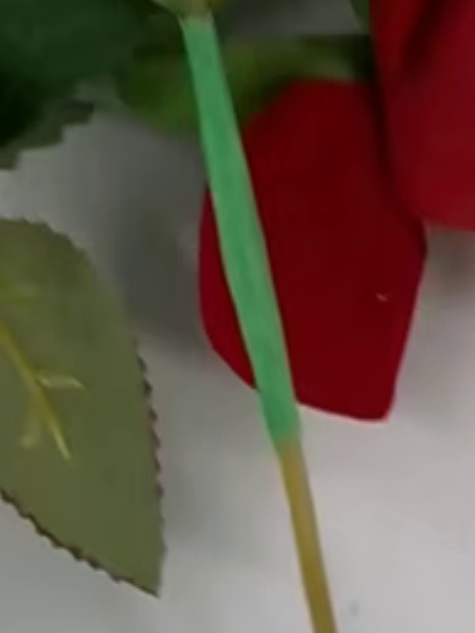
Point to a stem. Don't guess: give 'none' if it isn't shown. 318,587
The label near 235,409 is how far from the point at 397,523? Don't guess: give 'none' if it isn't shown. none
